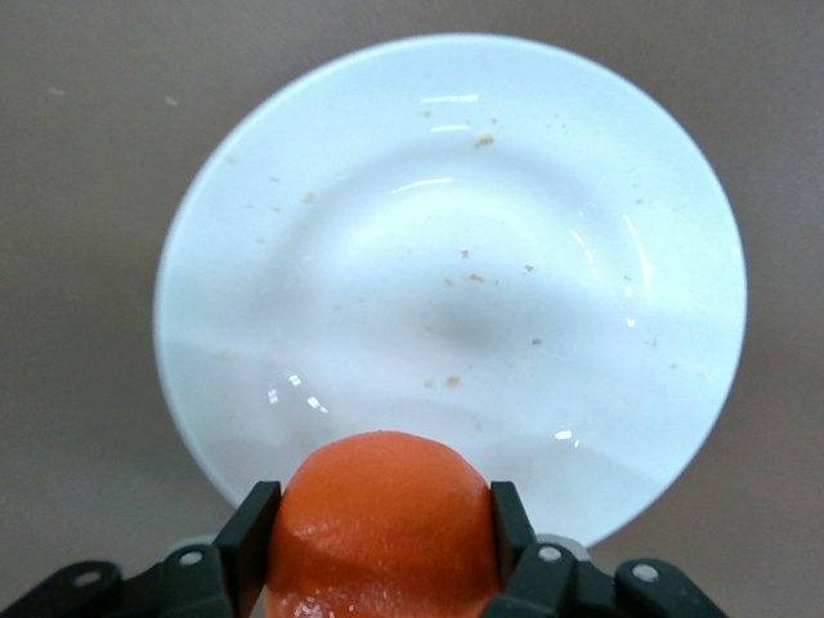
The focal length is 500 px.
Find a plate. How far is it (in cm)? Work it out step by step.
Pixel: (449, 246)
Endpoints: (164, 247), (744, 315)
Size in the image = √((744 − 164)² + (315 − 247)²) = 584 px
Real size ≈ 22.0 cm
Depth = focal length × real size ÷ size in the image = 500 × 22.0 ÷ 584 = 18.8 cm
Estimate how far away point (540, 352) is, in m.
0.21
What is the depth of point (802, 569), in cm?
27.7
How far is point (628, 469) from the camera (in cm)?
21.3
